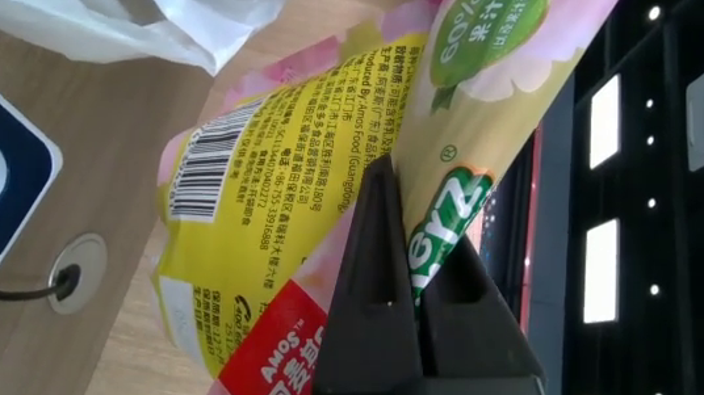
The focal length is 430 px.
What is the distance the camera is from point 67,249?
0.292 meters

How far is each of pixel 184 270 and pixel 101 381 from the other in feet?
0.874

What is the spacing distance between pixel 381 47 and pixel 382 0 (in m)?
0.385

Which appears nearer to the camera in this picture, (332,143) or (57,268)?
(332,143)

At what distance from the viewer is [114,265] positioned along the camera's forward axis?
35.0 cm

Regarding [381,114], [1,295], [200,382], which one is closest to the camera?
[381,114]

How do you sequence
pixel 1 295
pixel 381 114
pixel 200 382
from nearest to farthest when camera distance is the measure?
pixel 381 114, pixel 1 295, pixel 200 382

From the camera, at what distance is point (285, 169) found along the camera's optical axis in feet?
0.451

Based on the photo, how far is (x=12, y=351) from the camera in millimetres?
265

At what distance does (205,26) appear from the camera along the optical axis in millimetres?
255

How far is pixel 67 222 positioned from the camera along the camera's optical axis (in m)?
0.287

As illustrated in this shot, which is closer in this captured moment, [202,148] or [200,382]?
[202,148]

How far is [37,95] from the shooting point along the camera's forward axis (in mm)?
237

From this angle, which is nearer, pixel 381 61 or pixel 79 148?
pixel 381 61

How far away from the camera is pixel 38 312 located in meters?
0.281

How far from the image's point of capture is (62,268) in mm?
292

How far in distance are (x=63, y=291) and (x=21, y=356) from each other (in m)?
0.045

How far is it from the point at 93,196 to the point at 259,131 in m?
0.222

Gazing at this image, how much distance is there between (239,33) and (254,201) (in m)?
0.162

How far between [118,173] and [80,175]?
4.1 cm

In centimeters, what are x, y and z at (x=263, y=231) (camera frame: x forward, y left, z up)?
(13.5, 2.8, -1.1)

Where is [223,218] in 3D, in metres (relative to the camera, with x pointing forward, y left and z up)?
(0.144, 0.043, -0.007)

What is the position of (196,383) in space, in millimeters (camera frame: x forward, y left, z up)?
(342, 124, -149)
